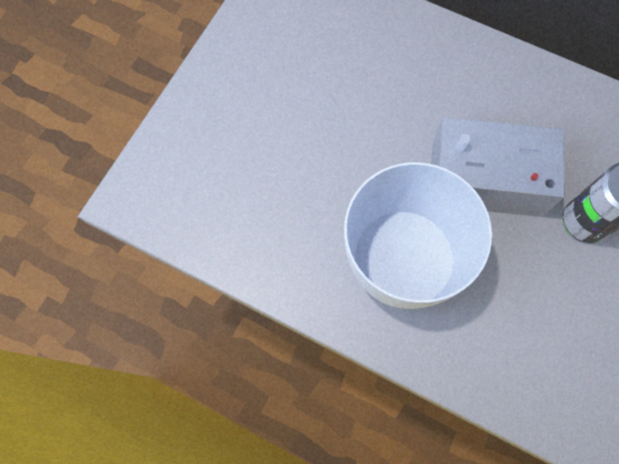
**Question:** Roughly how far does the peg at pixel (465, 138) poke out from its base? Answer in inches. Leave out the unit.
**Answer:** 1

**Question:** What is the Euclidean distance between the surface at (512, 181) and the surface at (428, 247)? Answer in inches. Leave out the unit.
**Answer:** 5

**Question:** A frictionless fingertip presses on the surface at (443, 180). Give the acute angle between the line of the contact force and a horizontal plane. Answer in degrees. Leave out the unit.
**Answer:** 3

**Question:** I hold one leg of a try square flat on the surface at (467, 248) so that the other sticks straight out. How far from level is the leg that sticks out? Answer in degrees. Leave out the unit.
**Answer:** 9

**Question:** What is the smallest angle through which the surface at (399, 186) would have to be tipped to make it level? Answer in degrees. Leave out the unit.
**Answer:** 83

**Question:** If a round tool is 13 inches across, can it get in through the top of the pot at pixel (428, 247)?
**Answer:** nope

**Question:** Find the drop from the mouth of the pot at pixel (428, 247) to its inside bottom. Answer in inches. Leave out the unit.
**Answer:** 5

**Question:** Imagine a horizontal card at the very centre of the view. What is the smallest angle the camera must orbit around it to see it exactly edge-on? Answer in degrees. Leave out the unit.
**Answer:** 72

